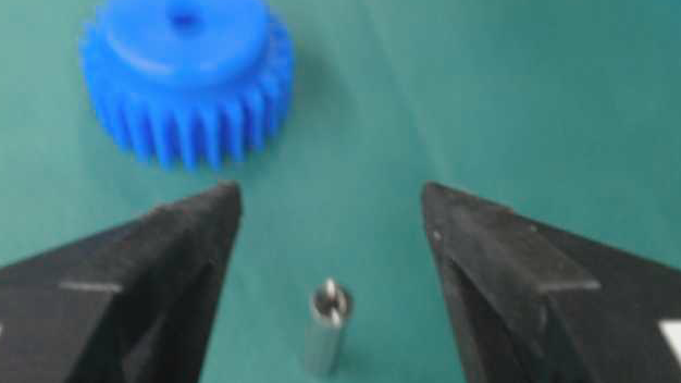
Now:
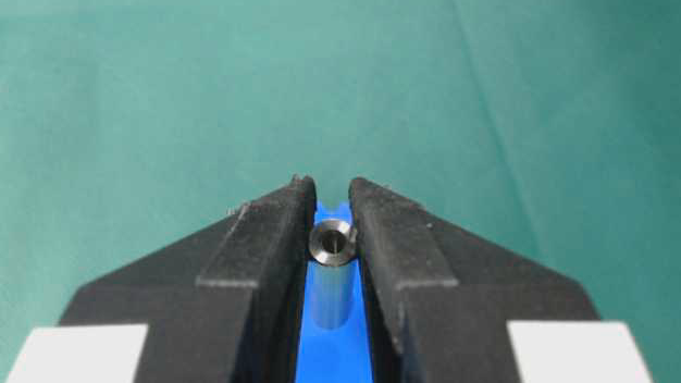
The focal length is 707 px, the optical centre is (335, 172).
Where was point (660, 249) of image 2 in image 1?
[480, 32]
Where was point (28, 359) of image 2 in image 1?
out of view
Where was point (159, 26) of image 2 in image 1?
out of view
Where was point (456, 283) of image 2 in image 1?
on the gripper
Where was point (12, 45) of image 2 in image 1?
out of view
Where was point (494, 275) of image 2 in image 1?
on the gripper
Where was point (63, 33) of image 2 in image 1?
out of view
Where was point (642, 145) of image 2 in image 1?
out of view
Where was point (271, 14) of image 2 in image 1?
out of view
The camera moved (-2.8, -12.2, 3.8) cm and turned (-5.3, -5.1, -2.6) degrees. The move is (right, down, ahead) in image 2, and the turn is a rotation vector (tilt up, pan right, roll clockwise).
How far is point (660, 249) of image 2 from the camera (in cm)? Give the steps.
In image 1: (480, 32)
Lens distortion: small
Corrected for the turn = (480, 32) rotated by (5.3, 5.1, 2.6) degrees = (559, -33)
Shift in y = -33 − 249 = -282 px
Pixels from centre = -33 − 172 = -205 px
Depth = (focal length × move down − pixels from centre × move ahead) ÷ shift = (707 × (-12.2) − (-205) × 3.8) ÷ (-282) = (-8625.4 − (-779)) ÷ (-282) = -7846.4 ÷ (-282) = 27.8 cm
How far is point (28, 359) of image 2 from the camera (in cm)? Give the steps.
In image 1: out of view, so can't triangulate
Depth ≈ 7.2 cm
